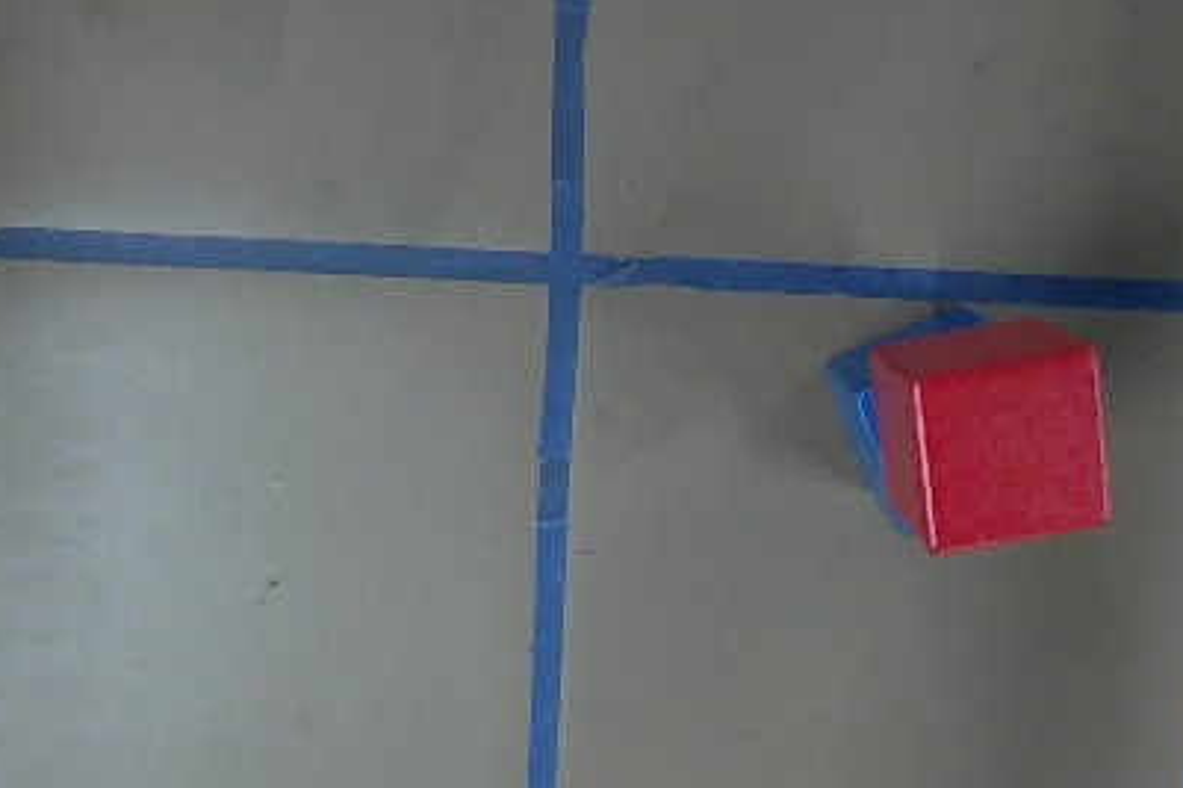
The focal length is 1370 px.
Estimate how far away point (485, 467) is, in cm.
45.1
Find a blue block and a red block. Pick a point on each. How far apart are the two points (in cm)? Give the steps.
Blue block: pixel (848, 373), depth ≈ 42.0 cm
Red block: pixel (992, 423), depth ≈ 35.0 cm
Difference across the image ≈ 3.2 cm
Depth difference = 42.0 − 35.0 = 7.0 cm
Straight-line distance = √(difference across the image² + depth difference²) = √(3.2² + 7.0²) = 7.7 cm
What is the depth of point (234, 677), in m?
0.47
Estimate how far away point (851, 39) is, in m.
0.41
